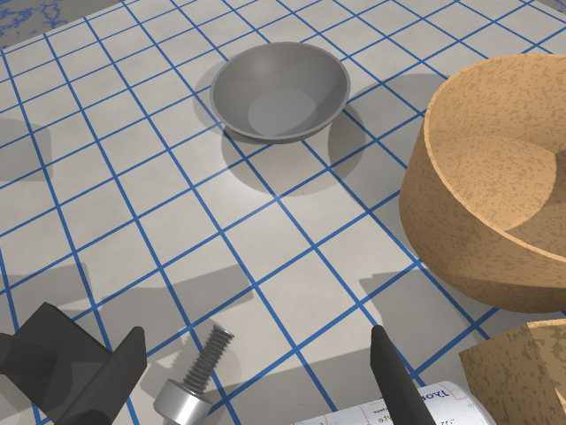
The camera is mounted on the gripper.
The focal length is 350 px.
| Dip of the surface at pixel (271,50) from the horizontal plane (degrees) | 64 |
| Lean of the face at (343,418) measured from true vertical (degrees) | 25 |
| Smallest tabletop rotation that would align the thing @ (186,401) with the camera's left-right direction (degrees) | 63 |
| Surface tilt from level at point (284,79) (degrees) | 39 |
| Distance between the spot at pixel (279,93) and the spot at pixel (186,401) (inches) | 10.6 |
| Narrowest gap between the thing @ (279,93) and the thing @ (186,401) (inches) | 5.5 |
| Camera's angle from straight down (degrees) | 31 |
